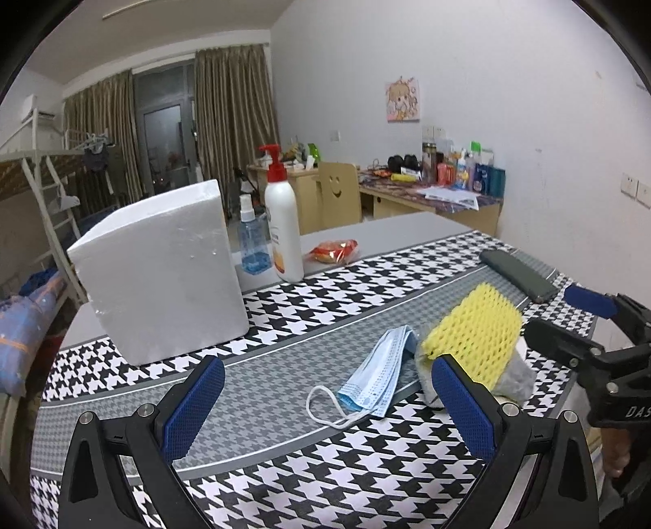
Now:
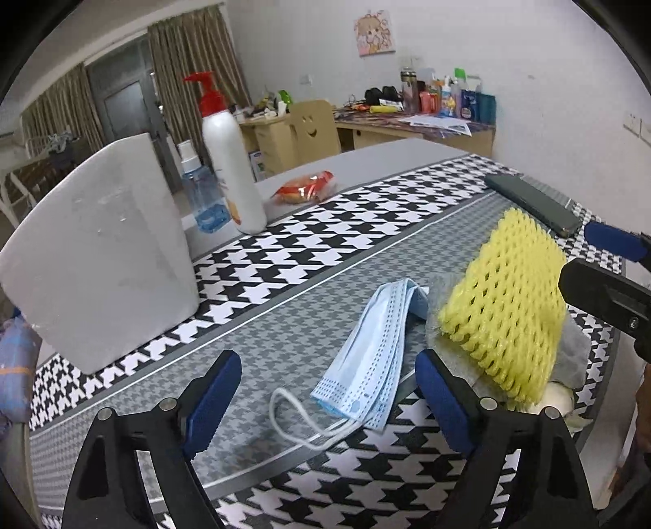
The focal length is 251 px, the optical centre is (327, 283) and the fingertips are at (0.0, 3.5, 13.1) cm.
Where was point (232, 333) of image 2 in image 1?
[277, 352]
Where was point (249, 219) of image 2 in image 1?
[291, 270]
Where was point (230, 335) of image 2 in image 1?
[276, 353]
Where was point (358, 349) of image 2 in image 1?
[371, 367]
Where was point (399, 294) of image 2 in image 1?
[400, 334]
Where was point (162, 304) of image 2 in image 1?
[216, 322]
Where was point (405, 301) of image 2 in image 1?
[403, 339]
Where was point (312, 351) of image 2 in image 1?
[337, 369]
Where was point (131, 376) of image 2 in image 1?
[181, 373]
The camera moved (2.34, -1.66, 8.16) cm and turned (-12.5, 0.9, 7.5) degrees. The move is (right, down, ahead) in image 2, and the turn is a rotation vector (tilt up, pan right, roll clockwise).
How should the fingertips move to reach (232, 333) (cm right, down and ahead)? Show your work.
Same point in image 1: (277, 352)
Lens distortion: too large to triangulate
Depth by eye ~ 18.4 cm
Right of the camera ~ -7.5 cm
Down from the camera ~ 3.9 cm
Offset = (right, down, depth) - fingertips = (-7.5, 3.9, 18.4) - (0.0, 3.5, 13.1) = (-7.5, 0.4, 5.3) cm
Between the fingers? no
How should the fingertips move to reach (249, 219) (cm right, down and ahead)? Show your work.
Same point in image 1: (291, 270)
Lens distortion: too large to triangulate
Depth by eye ~ 26.5 cm
Right of the camera ~ -8.8 cm
Down from the camera ~ -7.2 cm
Offset = (right, down, depth) - fingertips = (-8.8, -7.2, 26.5) - (0.0, 3.5, 13.1) = (-8.8, -10.7, 13.4) cm
Between the fingers? no
